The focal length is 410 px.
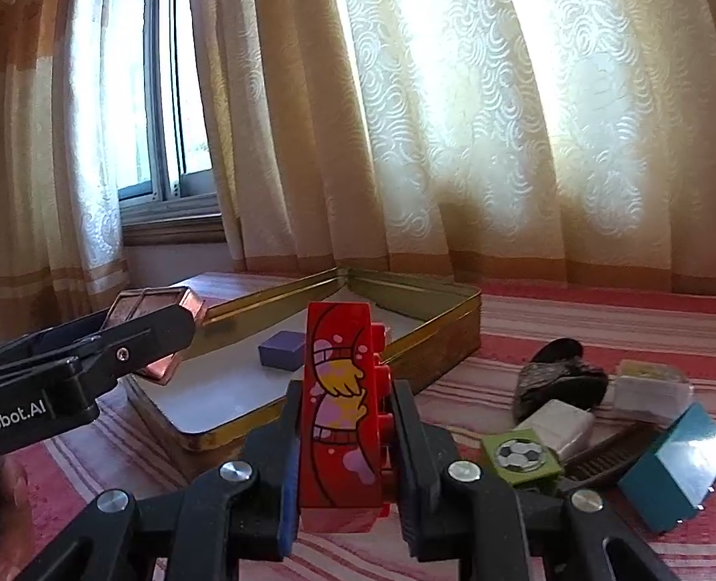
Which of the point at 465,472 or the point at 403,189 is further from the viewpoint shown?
the point at 403,189

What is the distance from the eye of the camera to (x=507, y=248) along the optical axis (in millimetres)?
521

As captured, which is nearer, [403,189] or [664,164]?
[664,164]

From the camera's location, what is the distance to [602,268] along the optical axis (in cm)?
47.0

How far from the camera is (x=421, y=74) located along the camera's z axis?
0.515 metres

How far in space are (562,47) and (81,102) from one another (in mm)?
1031

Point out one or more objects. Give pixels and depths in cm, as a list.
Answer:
- upright red plastic building brick (341,408): 10.0 cm

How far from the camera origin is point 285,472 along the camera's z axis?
79 millimetres

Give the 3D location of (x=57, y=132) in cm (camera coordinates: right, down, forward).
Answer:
(-77.6, -41.2, 79.4)

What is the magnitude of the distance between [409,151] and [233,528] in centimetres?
51.5

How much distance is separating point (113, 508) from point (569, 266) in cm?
55.2

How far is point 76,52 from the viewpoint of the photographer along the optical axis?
28.24 inches

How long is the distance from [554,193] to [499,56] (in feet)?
0.601

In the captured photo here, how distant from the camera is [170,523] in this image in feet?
0.211

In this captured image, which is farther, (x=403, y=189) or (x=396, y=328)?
(x=403, y=189)

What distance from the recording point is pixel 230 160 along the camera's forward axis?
0.699 meters

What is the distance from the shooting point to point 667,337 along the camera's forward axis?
0.326m

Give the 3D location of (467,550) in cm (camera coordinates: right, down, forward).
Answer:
(2.0, 4.7, 6.1)
